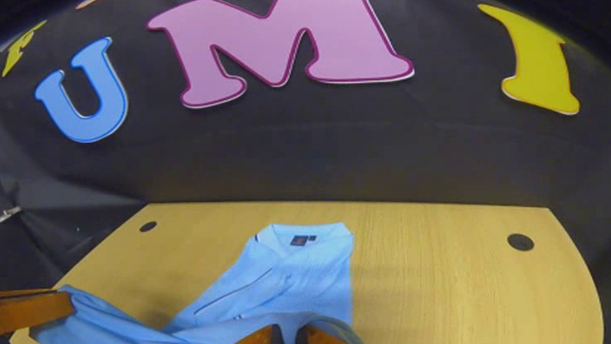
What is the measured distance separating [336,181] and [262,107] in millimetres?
234

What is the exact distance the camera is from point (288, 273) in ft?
1.242

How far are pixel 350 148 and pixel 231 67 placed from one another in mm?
269

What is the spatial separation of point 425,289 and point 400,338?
10.6cm

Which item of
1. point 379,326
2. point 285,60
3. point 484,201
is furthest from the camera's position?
point 484,201

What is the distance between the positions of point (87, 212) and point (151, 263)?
484 millimetres

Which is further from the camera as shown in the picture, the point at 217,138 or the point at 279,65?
the point at 217,138

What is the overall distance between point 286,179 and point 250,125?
0.553ft

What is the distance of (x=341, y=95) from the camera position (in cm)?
38.6

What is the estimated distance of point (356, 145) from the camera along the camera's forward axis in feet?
1.485

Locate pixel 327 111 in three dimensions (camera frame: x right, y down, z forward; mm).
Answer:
(39, -120, 413)

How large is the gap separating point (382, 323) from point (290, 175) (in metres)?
0.378

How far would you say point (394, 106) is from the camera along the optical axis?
0.377 metres

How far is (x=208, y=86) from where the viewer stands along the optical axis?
1.310 feet

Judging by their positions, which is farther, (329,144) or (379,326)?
(329,144)

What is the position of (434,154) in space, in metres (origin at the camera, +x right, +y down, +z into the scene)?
(0.240, -0.055, 0.423)

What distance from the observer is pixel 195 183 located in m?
0.621

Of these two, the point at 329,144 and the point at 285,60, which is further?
the point at 329,144

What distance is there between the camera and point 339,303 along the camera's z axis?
1.030 ft

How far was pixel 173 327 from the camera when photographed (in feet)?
0.878

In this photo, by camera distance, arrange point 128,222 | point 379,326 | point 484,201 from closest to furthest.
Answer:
point 379,326
point 484,201
point 128,222

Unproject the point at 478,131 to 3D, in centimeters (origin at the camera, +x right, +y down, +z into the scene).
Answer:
(30.6, -11.2, 35.4)

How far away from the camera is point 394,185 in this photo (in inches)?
19.99
